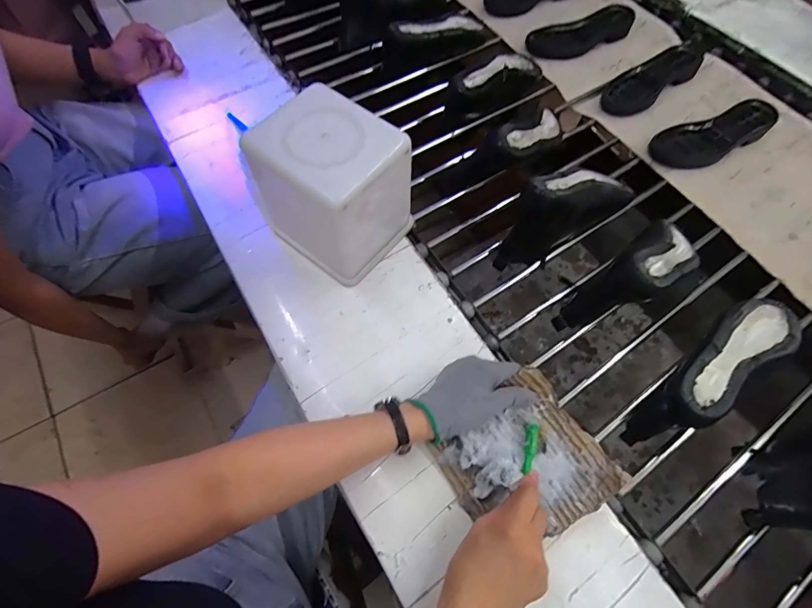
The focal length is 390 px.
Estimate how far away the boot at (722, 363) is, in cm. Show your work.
Edge pixels: (630, 445), (783, 304)
Actual size ≈ 27.4 cm
Size in pixels = √((783 - 630)² + (445 - 304)²) = 208 px
Distance = focal length × actual size / size in pixels = 390 × 27.4 / 208 = 51.4 cm
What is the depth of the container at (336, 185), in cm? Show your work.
Edge pixels: (270, 114), (399, 242)
Actual size ≈ 22.3 cm
Size in pixels = √((399 - 270)² + (242 - 114)²) = 182 px
Distance = focal length × actual size / size in pixels = 390 × 22.3 / 182 = 47.8 cm
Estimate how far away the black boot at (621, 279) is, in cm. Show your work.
Edge pixels: (553, 326), (685, 237)
Actual size ≈ 21.4 cm
Size in pixels = √((685 - 553)² + (326 - 237)²) = 159 px
Distance = focal length × actual size / size in pixels = 390 × 21.4 / 159 = 52.5 cm
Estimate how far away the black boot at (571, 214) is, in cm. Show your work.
Edge pixels: (492, 264), (621, 183)
Actual size ≈ 22.2 cm
Size in pixels = √((621 - 492)² + (264 - 183)²) = 152 px
Distance = focal length × actual size / size in pixels = 390 × 22.2 / 152 = 57.0 cm
